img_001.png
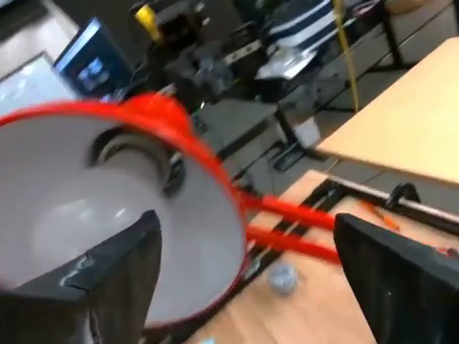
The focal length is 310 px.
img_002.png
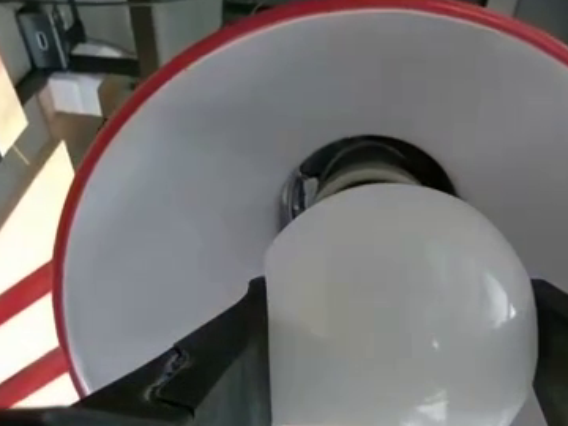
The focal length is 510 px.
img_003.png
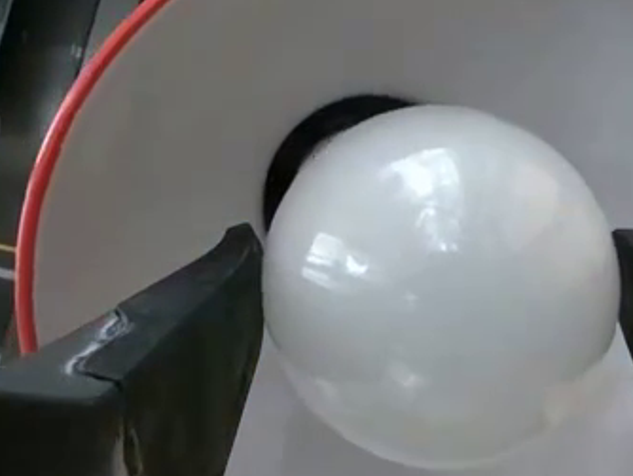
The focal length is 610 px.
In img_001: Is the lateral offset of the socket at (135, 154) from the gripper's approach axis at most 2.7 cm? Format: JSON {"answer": false}
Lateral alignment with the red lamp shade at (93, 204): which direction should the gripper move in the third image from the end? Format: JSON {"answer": "left"}
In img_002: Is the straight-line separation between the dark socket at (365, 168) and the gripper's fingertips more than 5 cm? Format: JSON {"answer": false}
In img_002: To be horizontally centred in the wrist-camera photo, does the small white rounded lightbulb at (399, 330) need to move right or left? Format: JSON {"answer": "left"}
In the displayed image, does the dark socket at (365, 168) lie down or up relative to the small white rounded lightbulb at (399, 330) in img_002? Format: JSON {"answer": "up"}
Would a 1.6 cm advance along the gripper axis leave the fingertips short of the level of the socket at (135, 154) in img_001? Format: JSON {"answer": true}
